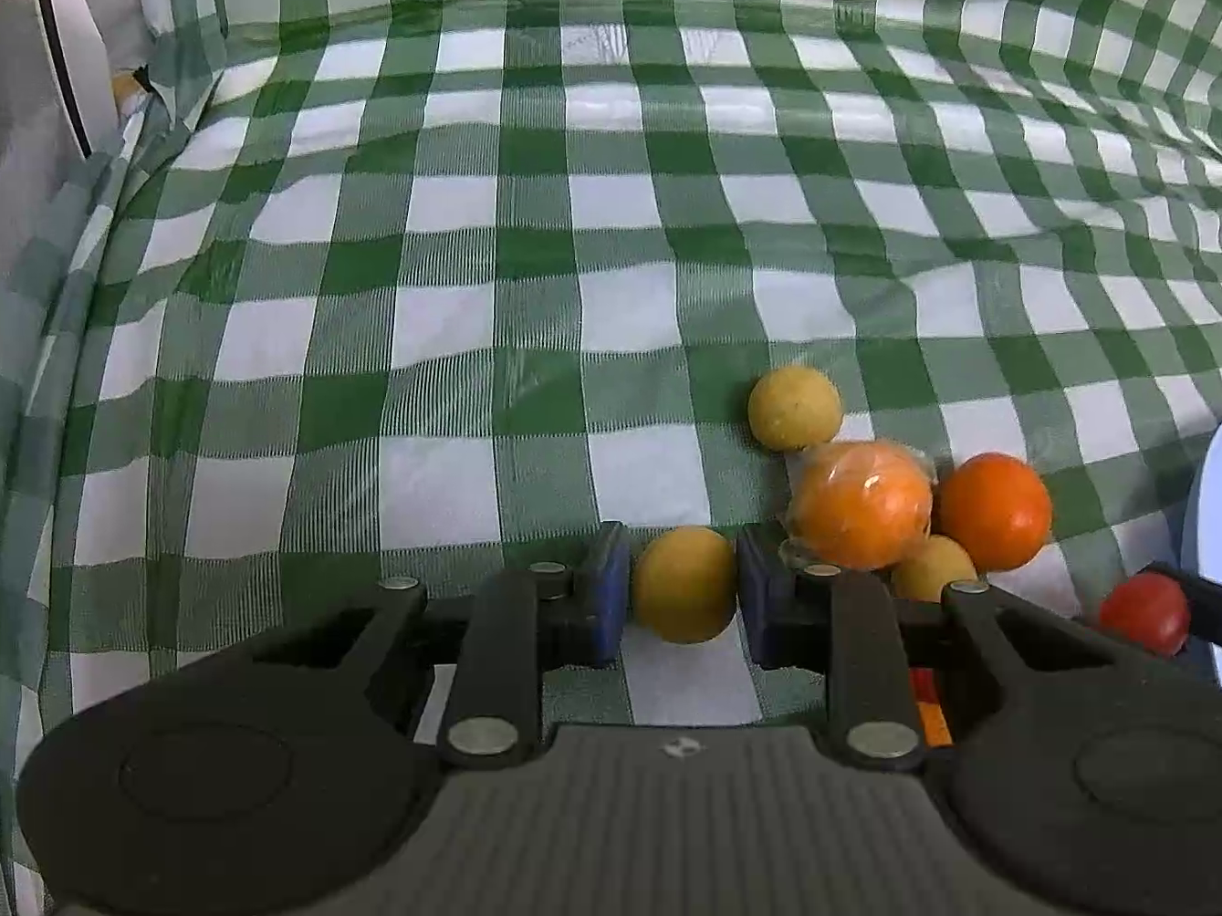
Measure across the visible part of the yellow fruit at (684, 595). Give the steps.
Actual span ≈ 2.7 cm
Edges: (684, 526), (684, 645)
Span in pixels = 645 - 526 = 119 px
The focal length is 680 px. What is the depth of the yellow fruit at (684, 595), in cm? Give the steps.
Distance from the camera = focal length * actual span / span in pixels = 680 * 2.7 / 119 = 15.4 cm
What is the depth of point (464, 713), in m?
0.063
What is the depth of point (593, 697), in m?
0.156
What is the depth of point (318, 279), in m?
0.203
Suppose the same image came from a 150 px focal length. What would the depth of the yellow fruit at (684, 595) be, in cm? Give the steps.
Distance from the camera = focal length * actual span / span in pixels = 150 * 2.7 / 119 = 3.4 cm
